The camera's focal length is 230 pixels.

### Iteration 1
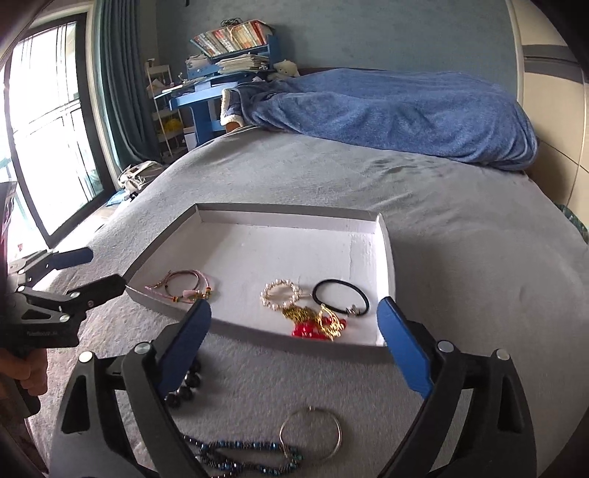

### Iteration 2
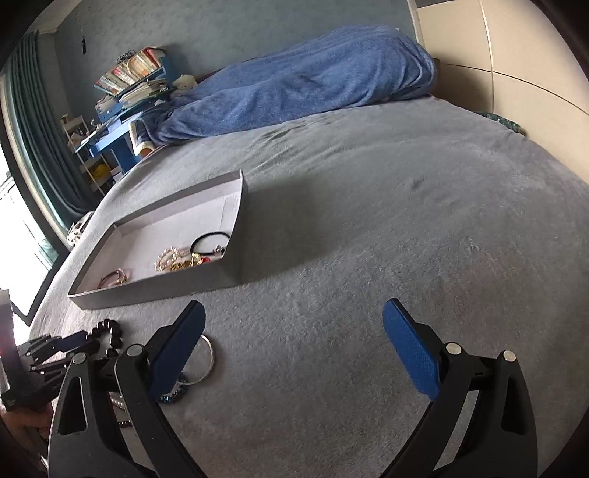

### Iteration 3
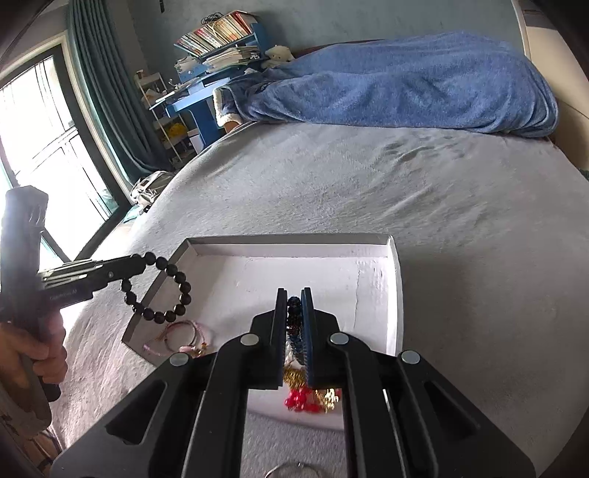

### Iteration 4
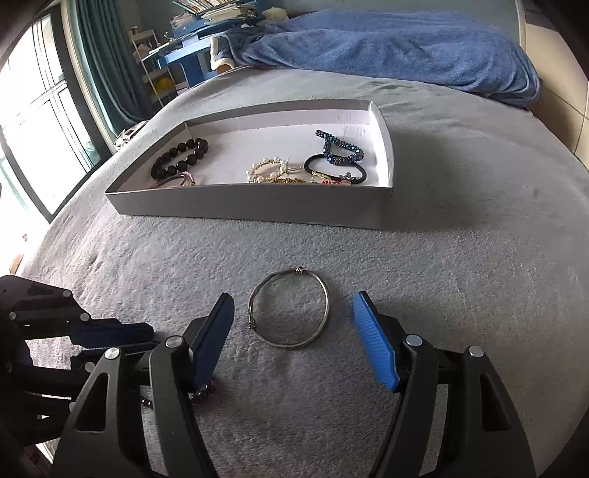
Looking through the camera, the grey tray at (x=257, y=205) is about 158 mm away.
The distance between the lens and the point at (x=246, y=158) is 244 mm.
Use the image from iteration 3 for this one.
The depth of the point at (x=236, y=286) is 277 mm.
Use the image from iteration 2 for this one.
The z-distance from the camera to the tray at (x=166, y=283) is 194 mm.
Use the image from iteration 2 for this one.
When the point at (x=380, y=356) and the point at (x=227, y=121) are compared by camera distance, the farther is the point at (x=227, y=121).
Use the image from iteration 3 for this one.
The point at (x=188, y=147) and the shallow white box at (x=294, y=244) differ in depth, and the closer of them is the shallow white box at (x=294, y=244).
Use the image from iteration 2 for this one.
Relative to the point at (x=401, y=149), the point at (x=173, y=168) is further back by 264 mm.
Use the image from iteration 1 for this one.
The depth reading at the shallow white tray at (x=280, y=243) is 308 mm.
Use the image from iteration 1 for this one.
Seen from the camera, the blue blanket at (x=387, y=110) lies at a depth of 693 mm.
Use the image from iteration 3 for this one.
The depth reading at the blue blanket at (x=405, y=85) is 544 mm.
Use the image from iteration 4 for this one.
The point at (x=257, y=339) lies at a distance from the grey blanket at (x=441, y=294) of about 112 mm.
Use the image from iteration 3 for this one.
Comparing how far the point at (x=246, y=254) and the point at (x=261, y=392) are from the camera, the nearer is the point at (x=261, y=392).
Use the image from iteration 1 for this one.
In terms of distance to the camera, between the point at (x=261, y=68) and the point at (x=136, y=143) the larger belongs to the point at (x=136, y=143).
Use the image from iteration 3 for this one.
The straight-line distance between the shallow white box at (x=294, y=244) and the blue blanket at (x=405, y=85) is 692 mm.
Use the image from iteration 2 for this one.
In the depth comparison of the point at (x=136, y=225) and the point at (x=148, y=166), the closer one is the point at (x=136, y=225).
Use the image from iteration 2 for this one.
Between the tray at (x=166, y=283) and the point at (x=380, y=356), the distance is 195 mm.
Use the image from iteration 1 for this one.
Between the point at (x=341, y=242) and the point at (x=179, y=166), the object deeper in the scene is the point at (x=179, y=166).
